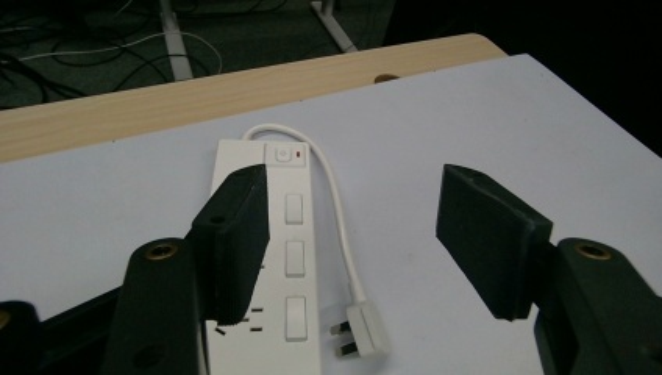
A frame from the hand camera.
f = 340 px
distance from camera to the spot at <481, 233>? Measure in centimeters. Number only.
8.7

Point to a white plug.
<367, 332>

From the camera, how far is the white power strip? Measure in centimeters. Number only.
25.5

